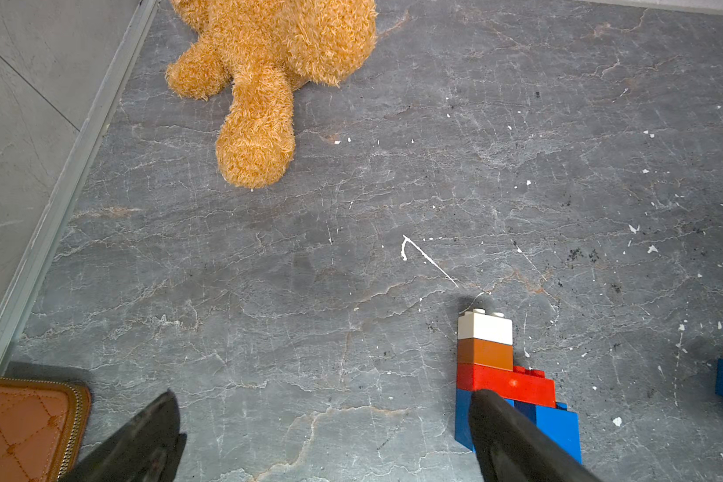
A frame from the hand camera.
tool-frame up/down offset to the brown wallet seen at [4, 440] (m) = down: 0.128
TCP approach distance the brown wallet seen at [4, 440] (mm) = 71
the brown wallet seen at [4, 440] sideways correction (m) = left: 0.237
